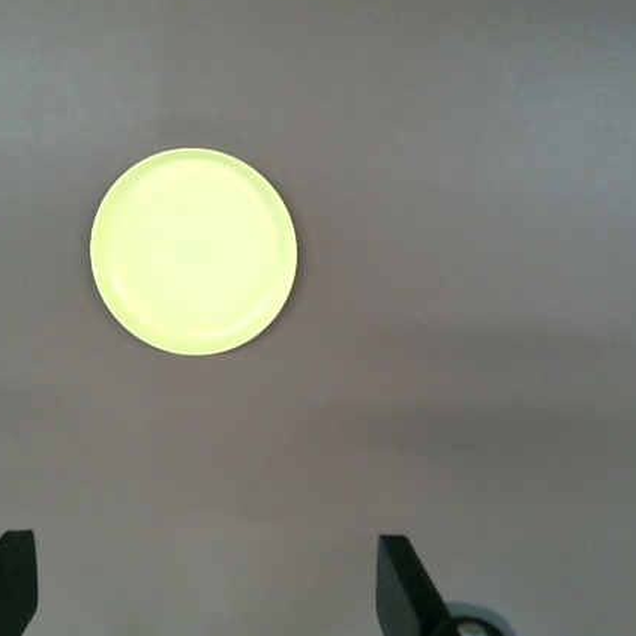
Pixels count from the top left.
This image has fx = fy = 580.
- What lateral offset do the fingertips have to make up to be aligned with the yellow plate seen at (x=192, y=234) in centimetres? Just the number. Use signs: + is right.
= -3.8
- How much reach is still needed along the approach axis to get level with the yellow plate in centimetres? Just the number.
= 37.6
